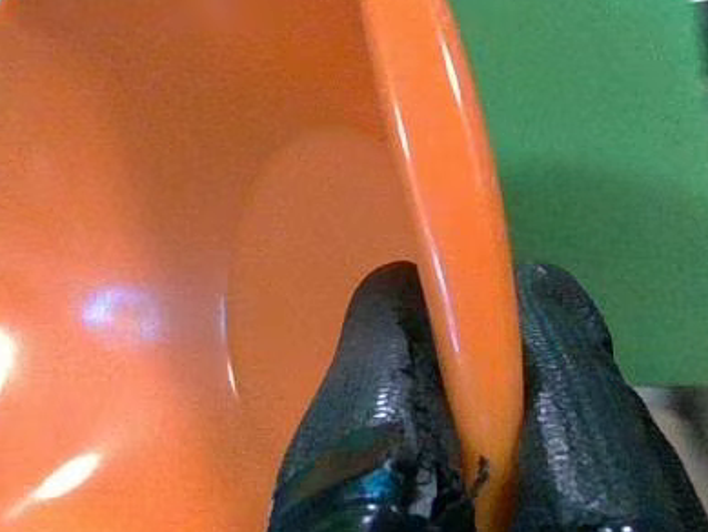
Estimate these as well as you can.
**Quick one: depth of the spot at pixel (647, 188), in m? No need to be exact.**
About 0.26 meters

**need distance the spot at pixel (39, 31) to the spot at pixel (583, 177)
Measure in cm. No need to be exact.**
About 19 centimeters

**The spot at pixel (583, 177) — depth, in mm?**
About 269 millimeters

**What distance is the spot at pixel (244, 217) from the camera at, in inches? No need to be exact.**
About 8 inches

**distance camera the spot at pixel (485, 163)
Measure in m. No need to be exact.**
About 0.07 meters

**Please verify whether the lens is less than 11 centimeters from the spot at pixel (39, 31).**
No

